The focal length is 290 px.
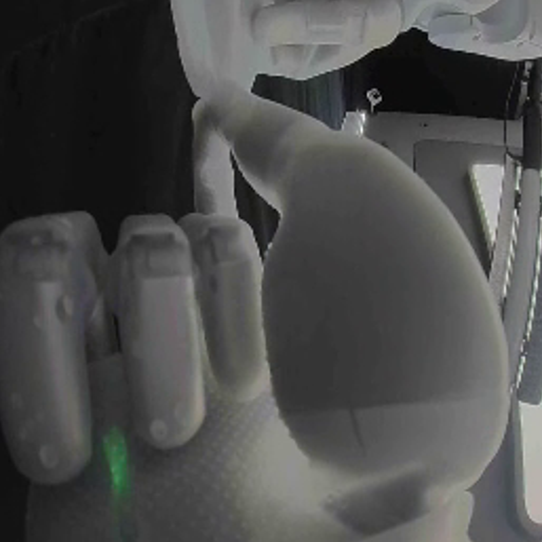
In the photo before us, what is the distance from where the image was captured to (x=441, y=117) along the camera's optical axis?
2.446m

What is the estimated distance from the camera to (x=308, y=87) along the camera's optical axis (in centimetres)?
151.8

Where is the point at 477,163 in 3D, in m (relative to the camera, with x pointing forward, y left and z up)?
(1.952, -1.768, 0.641)

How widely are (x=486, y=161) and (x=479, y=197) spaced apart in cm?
47.8

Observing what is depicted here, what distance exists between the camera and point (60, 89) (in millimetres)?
333

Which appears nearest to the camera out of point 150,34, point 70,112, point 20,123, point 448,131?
point 20,123

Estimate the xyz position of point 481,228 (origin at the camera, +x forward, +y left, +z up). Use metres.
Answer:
(1.611, -1.430, 0.158)

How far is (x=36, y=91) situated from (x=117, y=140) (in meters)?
0.175

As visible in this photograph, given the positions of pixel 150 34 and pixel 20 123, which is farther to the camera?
pixel 150 34

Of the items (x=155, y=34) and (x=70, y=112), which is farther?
(x=155, y=34)

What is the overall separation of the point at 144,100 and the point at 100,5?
182mm

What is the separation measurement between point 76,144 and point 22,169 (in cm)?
10.4

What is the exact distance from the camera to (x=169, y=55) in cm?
53.3

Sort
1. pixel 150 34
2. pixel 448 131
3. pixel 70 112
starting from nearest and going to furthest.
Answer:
pixel 70 112, pixel 150 34, pixel 448 131

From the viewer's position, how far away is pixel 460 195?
1822 millimetres

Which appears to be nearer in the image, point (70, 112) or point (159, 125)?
point (70, 112)

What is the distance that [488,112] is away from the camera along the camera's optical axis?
2210mm

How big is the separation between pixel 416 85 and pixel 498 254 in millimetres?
2711

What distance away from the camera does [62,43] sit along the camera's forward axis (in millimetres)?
309

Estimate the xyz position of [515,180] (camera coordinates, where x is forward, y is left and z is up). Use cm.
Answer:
(43.3, -49.5, 11.7)

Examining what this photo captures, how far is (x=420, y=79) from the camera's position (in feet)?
7.646

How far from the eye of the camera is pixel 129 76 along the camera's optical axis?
17.81 inches

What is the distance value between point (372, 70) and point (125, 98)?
9.212 feet
